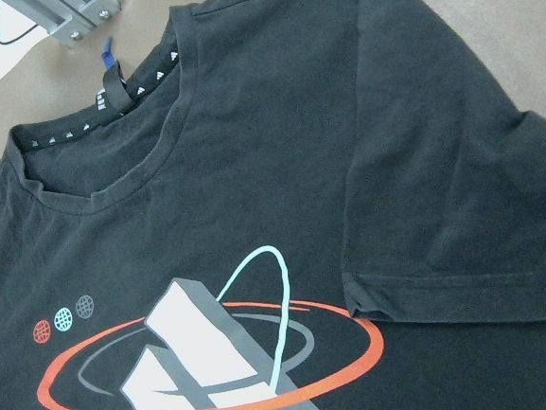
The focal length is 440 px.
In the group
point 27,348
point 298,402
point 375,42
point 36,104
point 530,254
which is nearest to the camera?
point 530,254

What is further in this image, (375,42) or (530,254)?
(375,42)

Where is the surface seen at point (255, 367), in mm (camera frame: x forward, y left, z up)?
(269, 11, -101)

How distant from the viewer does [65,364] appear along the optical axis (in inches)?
12.84

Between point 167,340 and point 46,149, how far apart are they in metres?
0.204

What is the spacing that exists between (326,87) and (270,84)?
0.041m

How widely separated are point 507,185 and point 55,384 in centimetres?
33.3

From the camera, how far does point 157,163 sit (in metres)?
0.327

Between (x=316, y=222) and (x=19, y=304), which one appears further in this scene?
(x=19, y=304)

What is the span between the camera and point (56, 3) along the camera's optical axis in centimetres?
35.2

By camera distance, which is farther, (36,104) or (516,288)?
(36,104)

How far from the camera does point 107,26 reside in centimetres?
38.1

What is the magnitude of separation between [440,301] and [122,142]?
0.256 m

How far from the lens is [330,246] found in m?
0.267

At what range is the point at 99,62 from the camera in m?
0.378

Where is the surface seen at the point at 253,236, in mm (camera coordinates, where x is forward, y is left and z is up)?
(288, 13, -21)

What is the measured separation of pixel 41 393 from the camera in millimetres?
329

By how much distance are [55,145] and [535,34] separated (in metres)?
0.363

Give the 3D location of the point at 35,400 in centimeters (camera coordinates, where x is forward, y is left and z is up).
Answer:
(32.9, 18.0, -14.8)

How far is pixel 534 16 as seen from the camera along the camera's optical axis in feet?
0.825

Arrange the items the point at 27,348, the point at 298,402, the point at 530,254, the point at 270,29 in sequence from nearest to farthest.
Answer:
the point at 530,254, the point at 298,402, the point at 270,29, the point at 27,348

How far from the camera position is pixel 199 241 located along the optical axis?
30.3cm

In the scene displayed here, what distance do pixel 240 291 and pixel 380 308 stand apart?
3.62 inches
